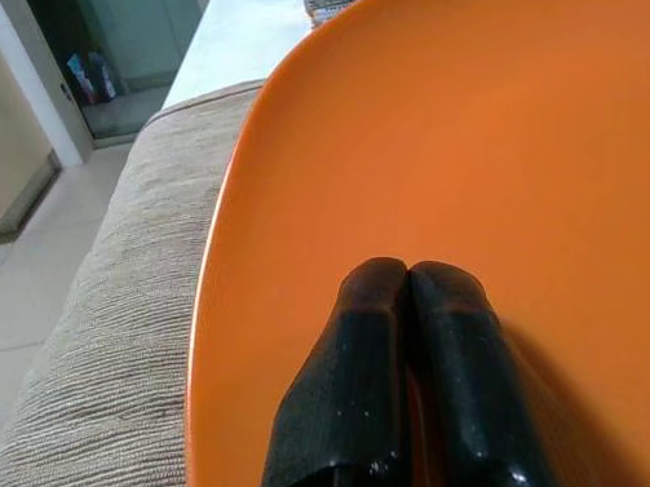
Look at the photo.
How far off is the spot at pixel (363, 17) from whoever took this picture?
~16.5 centimeters
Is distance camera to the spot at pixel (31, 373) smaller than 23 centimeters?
yes
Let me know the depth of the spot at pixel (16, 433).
~12.7 centimeters
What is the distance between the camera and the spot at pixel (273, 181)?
~14.8 centimeters
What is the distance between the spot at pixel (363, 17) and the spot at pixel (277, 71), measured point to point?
~3.3 centimeters
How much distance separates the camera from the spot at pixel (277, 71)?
~16.4 centimeters
